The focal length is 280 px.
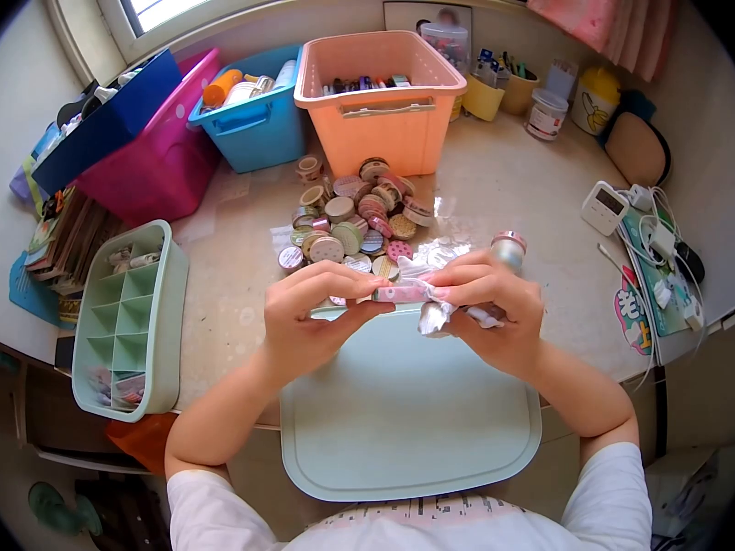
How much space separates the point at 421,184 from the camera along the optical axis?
17.35 inches

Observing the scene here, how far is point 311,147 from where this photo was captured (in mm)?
469

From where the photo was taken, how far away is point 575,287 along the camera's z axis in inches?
13.40

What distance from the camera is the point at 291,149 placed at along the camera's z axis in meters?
0.449

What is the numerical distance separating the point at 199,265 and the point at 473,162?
500 millimetres

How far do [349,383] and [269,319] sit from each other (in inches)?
5.44

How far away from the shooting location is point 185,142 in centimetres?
36.9

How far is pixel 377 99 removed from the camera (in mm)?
284

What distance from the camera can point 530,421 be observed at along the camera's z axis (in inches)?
10.35

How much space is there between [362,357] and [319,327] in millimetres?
110

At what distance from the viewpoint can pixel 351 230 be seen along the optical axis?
1.138 feet

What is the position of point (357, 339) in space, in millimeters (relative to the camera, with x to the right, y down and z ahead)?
(-12, 74, 321)

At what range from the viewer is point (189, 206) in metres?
0.436

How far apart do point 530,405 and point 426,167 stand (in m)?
0.373

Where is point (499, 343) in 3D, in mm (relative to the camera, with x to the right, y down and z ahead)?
(106, 54, 206)

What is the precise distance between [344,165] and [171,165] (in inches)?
11.27

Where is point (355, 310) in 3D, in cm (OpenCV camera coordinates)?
(-1.0, 2.7, 22.2)

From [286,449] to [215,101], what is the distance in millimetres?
537
